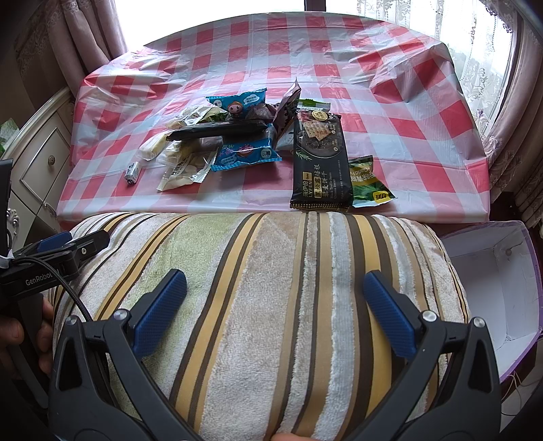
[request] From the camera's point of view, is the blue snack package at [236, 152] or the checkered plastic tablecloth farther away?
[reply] The checkered plastic tablecloth
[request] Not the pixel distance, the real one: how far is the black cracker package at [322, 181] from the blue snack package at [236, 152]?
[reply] 10.3cm
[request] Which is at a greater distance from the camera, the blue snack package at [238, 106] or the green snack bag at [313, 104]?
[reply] The green snack bag
